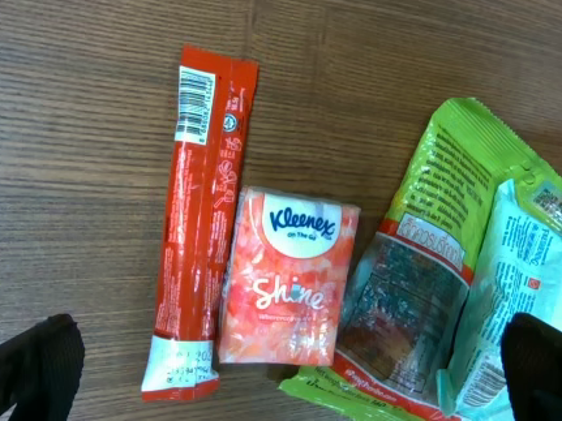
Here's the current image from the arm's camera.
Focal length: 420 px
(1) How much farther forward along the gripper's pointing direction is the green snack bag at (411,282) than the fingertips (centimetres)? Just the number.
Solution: 9.5
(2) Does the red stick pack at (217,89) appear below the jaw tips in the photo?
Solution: no
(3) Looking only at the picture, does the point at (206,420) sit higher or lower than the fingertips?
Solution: lower
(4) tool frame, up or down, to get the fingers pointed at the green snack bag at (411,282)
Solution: down
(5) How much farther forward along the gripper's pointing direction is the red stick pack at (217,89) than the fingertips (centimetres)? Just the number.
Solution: 11.6
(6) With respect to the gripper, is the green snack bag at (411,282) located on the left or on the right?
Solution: right
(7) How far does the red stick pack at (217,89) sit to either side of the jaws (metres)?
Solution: left: 0.034
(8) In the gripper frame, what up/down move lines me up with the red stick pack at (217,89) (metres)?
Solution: up: 0.029
